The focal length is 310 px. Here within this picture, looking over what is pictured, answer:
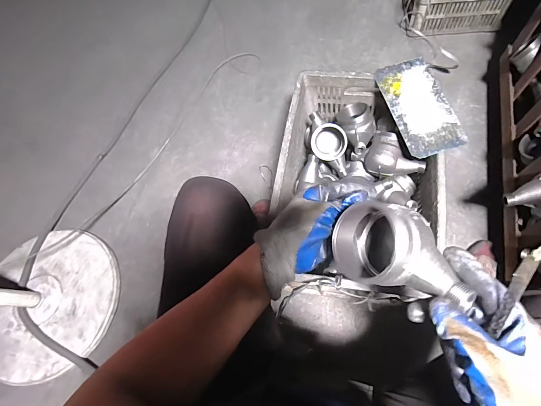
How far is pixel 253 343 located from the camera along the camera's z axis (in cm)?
39.1

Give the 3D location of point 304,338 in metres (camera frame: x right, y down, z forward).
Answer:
(0.086, 0.332, 0.755)

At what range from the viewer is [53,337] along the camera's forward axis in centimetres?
81.8

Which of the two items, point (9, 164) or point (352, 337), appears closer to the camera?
point (352, 337)

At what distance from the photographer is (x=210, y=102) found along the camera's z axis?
1050 millimetres

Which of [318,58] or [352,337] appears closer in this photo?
[352,337]

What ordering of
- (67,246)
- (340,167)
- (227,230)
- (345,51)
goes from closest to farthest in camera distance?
(227,230) < (340,167) < (67,246) < (345,51)

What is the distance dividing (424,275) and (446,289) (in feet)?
0.070

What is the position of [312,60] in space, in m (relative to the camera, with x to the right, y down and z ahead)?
(0.148, -0.483, 1.041)

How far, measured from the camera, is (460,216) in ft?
2.577

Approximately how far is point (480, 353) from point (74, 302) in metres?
0.915

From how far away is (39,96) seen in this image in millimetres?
1123

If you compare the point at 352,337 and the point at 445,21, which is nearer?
the point at 352,337

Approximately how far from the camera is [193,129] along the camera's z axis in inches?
40.31

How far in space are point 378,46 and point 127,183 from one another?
93.6 centimetres

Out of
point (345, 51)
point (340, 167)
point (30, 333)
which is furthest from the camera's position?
point (345, 51)

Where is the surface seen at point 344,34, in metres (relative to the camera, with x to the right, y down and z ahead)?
(0.264, -0.594, 1.066)

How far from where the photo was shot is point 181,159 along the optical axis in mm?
995

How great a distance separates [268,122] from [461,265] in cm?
81.4

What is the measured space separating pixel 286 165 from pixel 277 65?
1.899 ft

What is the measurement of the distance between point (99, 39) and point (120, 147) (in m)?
0.459

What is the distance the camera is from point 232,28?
45.28 inches

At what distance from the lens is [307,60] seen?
41.20 inches
